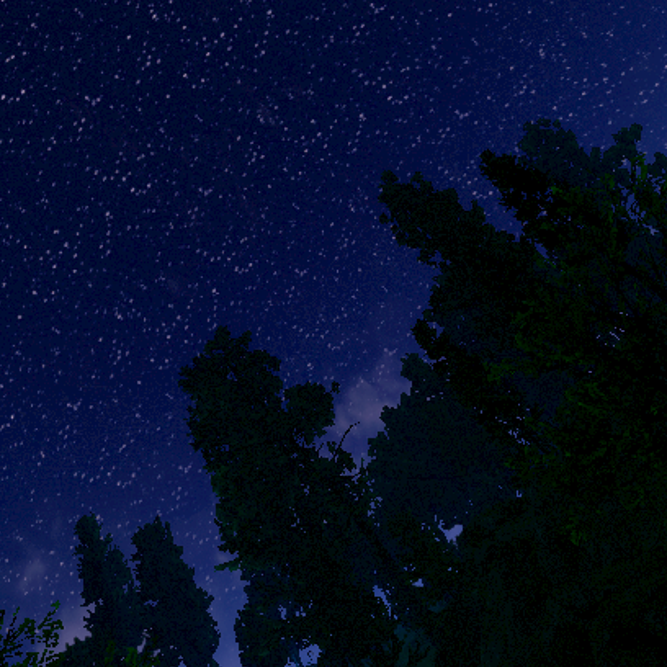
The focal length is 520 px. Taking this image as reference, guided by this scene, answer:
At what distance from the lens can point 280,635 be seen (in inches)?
2949

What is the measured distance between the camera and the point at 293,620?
7688cm

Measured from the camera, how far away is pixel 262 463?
70.6 meters

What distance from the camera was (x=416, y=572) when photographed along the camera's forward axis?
6144cm

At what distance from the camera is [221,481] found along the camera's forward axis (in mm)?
72061
